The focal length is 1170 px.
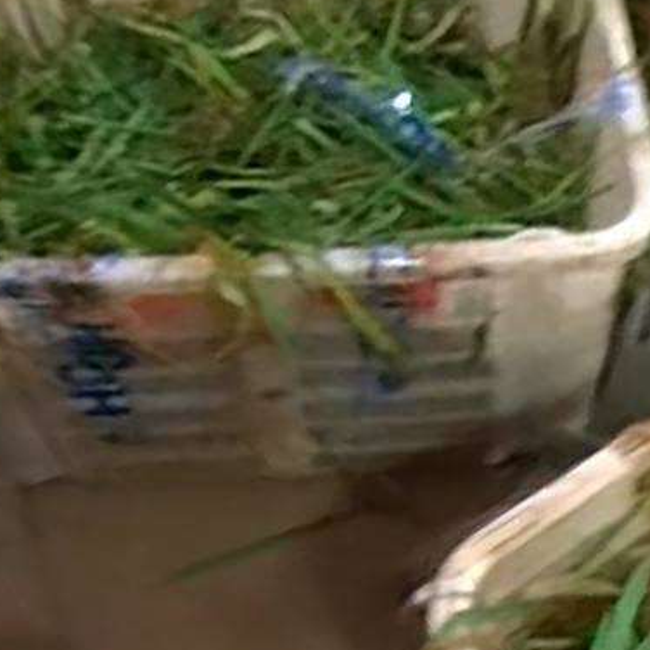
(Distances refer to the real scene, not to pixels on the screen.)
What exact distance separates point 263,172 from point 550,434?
0.409m

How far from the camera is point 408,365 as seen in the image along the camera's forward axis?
1.084m

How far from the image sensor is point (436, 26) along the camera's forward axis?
136.5 centimetres

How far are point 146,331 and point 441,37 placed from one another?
1.863ft

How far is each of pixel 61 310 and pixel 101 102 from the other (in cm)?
39.5

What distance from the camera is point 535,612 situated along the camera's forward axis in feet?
2.593

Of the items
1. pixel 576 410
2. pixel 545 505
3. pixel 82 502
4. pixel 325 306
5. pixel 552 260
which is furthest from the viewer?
pixel 82 502

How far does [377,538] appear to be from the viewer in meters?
1.138

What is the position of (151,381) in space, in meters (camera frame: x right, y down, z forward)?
(-0.161, 0.052, 1.104)

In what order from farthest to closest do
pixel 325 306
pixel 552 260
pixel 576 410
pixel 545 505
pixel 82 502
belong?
pixel 82 502 → pixel 576 410 → pixel 325 306 → pixel 552 260 → pixel 545 505

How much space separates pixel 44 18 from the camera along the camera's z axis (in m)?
1.461

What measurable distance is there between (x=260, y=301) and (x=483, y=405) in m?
0.280

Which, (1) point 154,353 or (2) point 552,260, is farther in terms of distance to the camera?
(1) point 154,353

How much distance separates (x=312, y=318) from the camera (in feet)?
3.337

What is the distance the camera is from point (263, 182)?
120.7 centimetres

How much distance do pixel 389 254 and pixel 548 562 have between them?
282 millimetres

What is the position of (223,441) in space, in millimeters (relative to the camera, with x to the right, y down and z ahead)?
(-100, 116, 1174)

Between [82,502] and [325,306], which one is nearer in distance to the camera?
[325,306]

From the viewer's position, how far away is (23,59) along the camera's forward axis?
141.2 cm

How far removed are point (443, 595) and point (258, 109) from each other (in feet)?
2.169

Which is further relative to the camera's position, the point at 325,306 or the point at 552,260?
the point at 325,306

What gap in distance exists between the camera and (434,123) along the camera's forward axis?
3.856 feet

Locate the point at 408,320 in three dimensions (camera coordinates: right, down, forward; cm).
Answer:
(7.5, -0.4, 103.0)
